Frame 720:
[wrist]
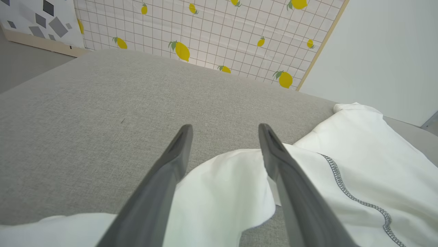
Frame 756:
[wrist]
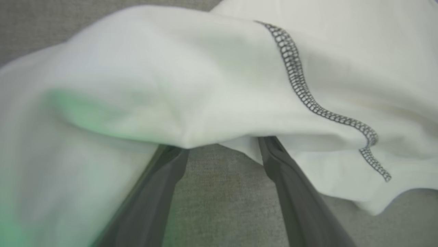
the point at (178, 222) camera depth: 80 mm
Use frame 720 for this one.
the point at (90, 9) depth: 788 mm
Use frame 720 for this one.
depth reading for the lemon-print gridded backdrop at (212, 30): 806 mm
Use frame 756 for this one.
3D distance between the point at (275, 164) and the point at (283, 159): 4 mm
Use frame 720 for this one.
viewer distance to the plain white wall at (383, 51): 923 mm
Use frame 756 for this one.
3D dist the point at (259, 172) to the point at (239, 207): 22 mm
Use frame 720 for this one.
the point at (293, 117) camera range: 303 mm
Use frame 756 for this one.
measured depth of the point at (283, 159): 75 mm
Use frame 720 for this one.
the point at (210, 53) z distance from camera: 873 mm
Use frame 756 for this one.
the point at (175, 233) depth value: 79 mm
